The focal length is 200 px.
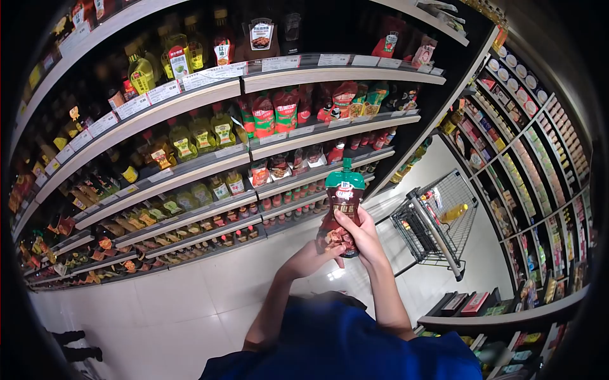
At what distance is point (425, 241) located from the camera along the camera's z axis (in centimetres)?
103.7

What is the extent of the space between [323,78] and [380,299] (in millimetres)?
548

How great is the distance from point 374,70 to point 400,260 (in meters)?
1.82

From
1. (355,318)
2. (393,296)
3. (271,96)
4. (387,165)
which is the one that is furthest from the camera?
(387,165)

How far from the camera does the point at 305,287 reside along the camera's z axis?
1586 millimetres

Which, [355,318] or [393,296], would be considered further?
[355,318]

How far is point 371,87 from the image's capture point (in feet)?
2.11

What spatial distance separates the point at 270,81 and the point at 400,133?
3.202 ft

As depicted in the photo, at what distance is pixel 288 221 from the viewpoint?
5.150 ft

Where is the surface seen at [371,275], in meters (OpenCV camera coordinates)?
(0.133, 0.186, 0.366)

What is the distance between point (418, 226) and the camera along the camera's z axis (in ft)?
3.42

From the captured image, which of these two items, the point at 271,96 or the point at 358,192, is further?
the point at 271,96

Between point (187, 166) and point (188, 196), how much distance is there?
23.8cm

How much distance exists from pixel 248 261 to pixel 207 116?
1.21 m

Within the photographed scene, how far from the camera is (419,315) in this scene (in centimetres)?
151.3

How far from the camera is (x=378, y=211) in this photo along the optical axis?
6.350 feet

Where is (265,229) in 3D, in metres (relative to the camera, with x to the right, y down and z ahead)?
(-0.340, 0.334, 1.494)

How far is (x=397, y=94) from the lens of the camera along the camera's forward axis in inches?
30.41

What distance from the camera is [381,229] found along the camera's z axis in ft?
6.21

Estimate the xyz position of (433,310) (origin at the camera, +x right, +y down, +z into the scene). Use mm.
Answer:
(1321, 1305, 1433)

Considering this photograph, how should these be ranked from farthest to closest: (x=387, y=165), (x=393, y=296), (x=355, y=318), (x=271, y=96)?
(x=387, y=165) > (x=271, y=96) > (x=355, y=318) > (x=393, y=296)

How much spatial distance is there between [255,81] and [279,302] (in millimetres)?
487

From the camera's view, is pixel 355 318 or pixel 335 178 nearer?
pixel 335 178
